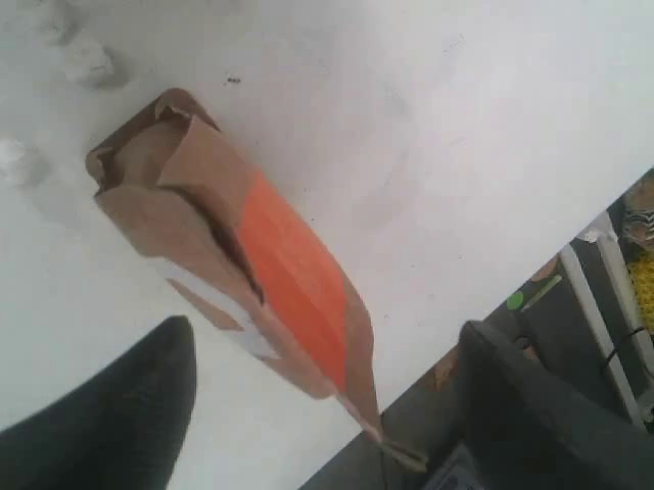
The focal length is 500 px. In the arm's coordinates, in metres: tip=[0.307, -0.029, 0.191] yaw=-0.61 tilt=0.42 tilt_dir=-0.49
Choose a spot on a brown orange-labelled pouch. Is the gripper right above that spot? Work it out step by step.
Brown orange-labelled pouch: pixel (266, 265)
Going straight down, the gripper lands at: (286, 310)
Offset right in the picture ≈ -0.003 m
Offset up in the picture ≈ 0.010 m
Picture right, in the arm's axes = (cos(yaw), sin(yaw)) = (cos(-0.61), sin(-0.61)) = (0.820, -0.573)
Picture up, in the arm's axes = (-sin(yaw), cos(yaw)) = (0.573, 0.820)
Move = offset right × picture right + offset up × picture up = -0.003 × (0.820, -0.573) + 0.010 × (0.573, 0.820) = (0.003, 0.010) m
Goal = tip + move = (0.307, -0.029) + (0.003, 0.010) = (0.310, -0.019) m
Distance to move = √(0.003² + 0.010²) = 0.010 m
Lined up (within 0.02 m)? 0.010 < 0.02, so yes
